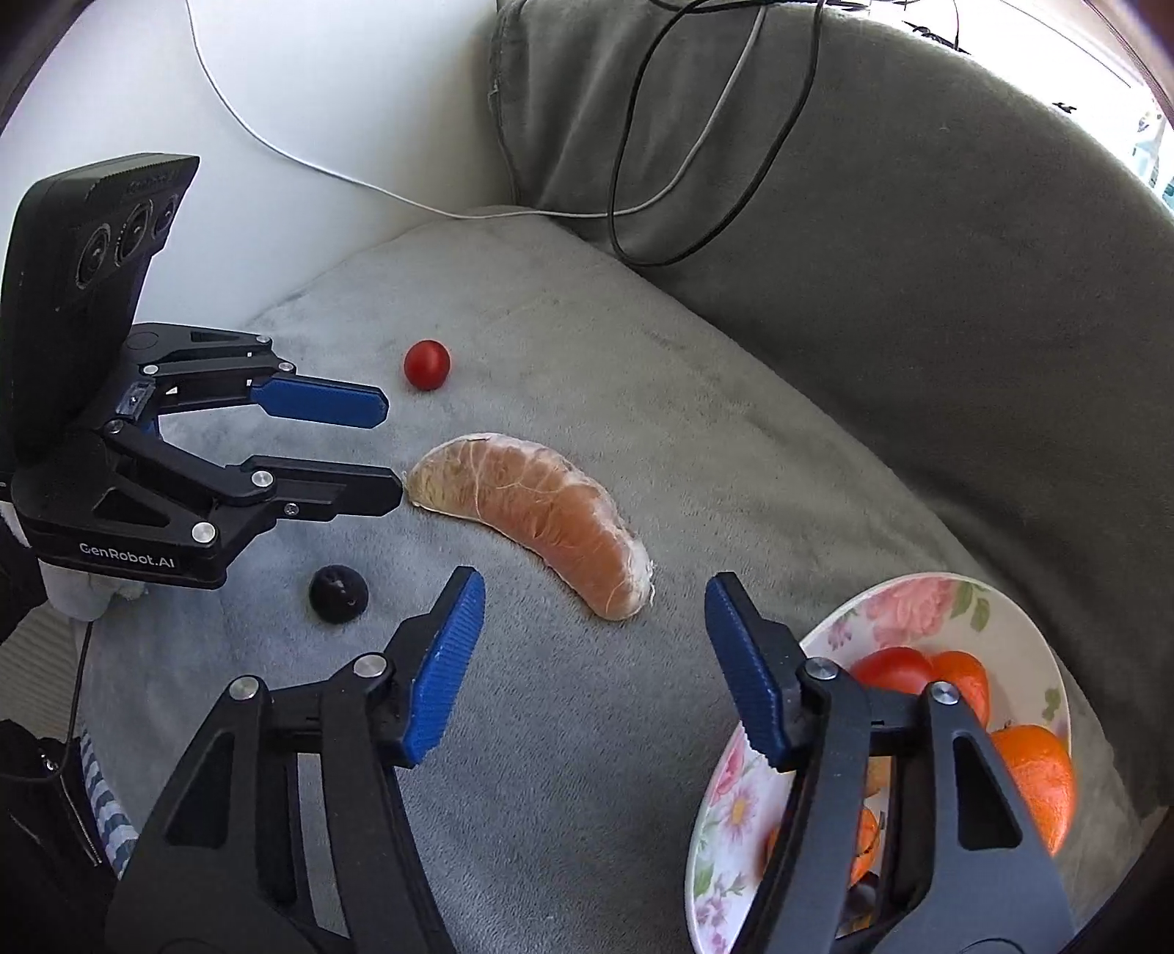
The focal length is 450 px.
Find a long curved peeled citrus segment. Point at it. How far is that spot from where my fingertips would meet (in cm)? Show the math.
Where the fingertips would meet: at (592, 588), depth ≈ 12.9 cm
Long curved peeled citrus segment: at (519, 488), depth ≈ 16.9 cm
Forward = object depth - fingertip depth = 16.9 - 12.9 = 4.0 cm
Right of the fingertips ≈ -2.7 cm
Down from the fingertips ≈ -2.7 cm
Straight-line distance = √(forward² + right² + down²) = √(4.0² + (-2.7)² + (-2.7)²) = 5.5 cm
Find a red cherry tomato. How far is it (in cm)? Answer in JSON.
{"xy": [425, 362], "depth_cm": 20.9}
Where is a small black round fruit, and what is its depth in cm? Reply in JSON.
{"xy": [340, 594], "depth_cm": 14.6}
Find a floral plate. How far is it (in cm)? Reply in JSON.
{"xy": [927, 610], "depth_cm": 12.5}
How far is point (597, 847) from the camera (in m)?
0.107
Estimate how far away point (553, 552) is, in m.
0.162
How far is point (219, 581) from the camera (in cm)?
9.1
